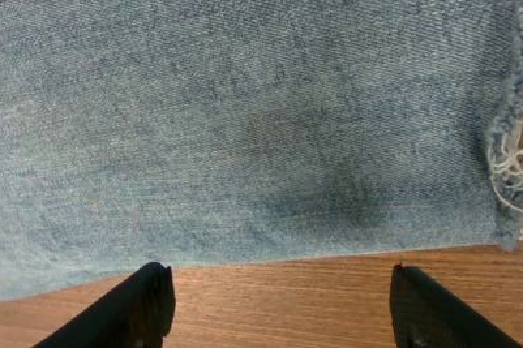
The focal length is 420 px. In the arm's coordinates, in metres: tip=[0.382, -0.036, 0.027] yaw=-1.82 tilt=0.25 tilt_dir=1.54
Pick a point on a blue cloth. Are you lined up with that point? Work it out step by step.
Blue cloth: pixel (197, 80)
Where the gripper would land: (306, 208)
Offset right in the image ≈ -0.028 m
Offset up in the image ≈ 0.037 m
Image right, in the arm's axes = (cos(yaw), sin(yaw)) = (cos(-1.82), sin(-1.82)) = (-0.247, -0.969)
Image up, in the arm's axes = (-sin(yaw), cos(yaw)) = (0.969, -0.247)
Move = offset right × image right + offset up × image up = -0.028 × (-0.247, -0.969) + 0.037 × (0.969, -0.247) = (0.043, 0.018) m
Target = tip + move = (0.382, -0.036) + (0.043, 0.018) = (0.425, -0.018) m
Distance to move = √(0.043² + 0.018²) = 0.047 m
Lined up (within 0.02 m)? 0.047 ≥ 0.02, so no
